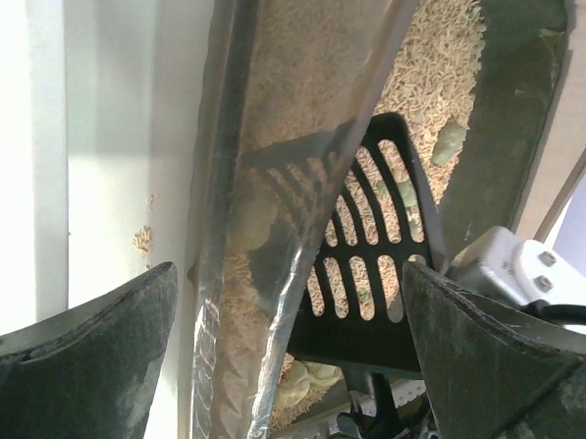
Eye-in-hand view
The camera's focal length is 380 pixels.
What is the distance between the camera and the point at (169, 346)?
223 mm
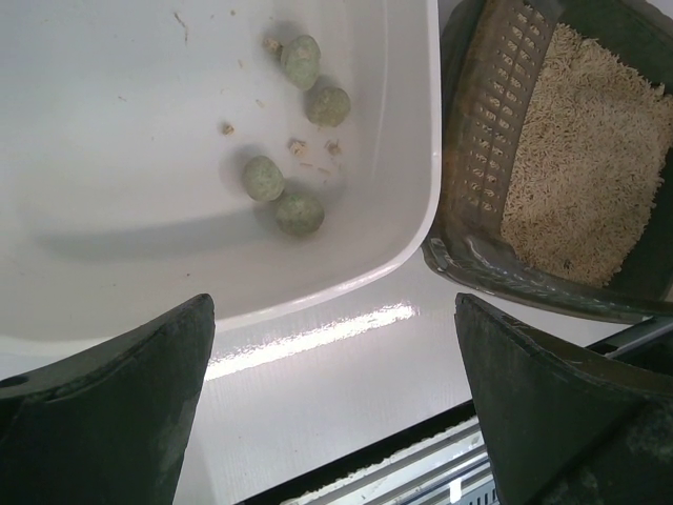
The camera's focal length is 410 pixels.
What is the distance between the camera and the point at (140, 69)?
250 mm
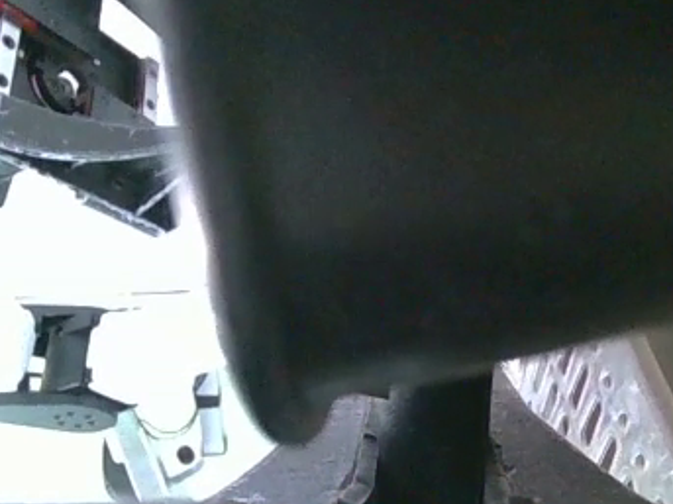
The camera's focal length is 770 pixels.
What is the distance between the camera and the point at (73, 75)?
382 mm
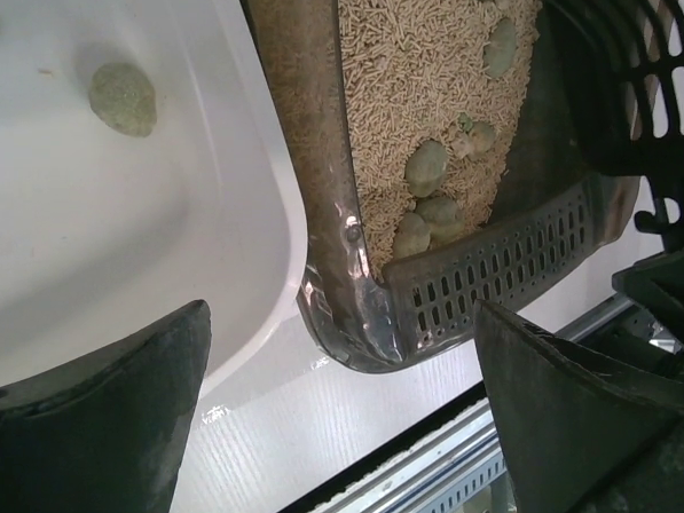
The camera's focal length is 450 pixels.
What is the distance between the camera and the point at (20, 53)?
181 mm
